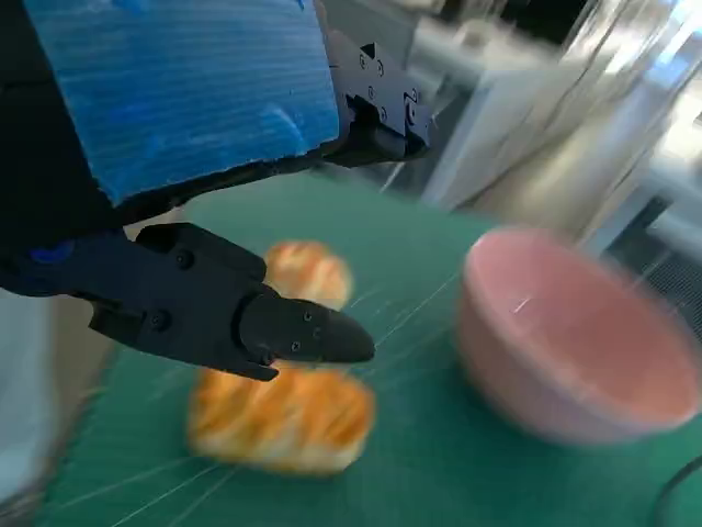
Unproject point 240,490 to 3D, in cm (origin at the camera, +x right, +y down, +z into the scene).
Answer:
(-6.4, 13.1, 25.1)

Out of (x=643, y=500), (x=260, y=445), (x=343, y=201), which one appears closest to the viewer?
(x=260, y=445)

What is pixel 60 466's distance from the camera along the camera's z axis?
0.230 metres

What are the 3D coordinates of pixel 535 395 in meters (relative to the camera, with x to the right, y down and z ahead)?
(0.124, 0.086, 0.286)

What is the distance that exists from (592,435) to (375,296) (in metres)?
0.208

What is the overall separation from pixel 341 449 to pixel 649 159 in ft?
3.433

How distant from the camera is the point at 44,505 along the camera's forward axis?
0.706 ft

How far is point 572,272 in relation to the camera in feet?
1.368

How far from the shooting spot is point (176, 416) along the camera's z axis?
26.9 cm

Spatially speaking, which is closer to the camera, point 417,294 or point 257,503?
point 257,503

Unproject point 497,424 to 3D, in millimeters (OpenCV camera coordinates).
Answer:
(121, 129, 351)

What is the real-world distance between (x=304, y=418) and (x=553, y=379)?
6.12 inches

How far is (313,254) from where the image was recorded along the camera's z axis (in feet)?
1.111

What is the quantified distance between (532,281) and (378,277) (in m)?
0.152

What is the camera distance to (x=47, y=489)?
0.220 meters

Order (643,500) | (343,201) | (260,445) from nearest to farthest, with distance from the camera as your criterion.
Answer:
(260,445)
(643,500)
(343,201)

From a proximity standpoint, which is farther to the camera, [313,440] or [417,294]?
[417,294]

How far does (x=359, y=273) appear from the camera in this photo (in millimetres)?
436

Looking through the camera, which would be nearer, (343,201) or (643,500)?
(643,500)

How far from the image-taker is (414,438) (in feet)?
1.033

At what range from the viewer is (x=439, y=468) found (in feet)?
0.999

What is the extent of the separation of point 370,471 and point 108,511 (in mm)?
154

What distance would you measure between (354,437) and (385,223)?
312 millimetres
